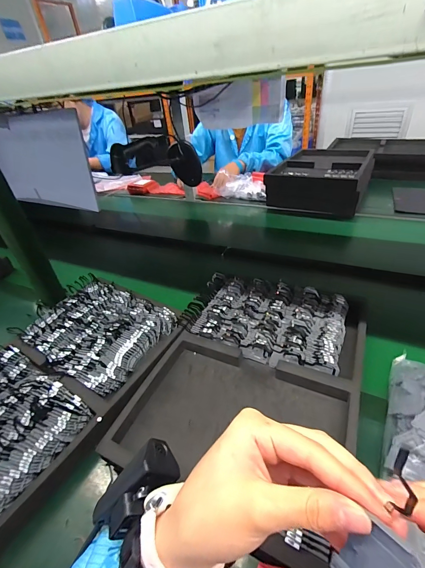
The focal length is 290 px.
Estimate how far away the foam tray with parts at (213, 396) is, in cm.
47.2
